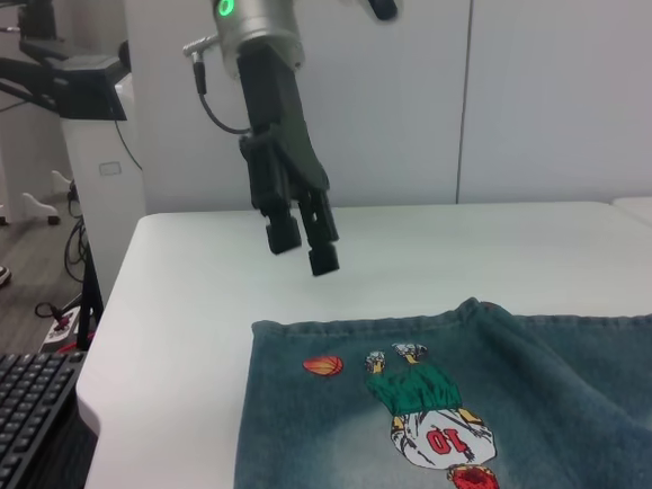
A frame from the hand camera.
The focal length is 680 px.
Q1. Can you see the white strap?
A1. no

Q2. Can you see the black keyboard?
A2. yes

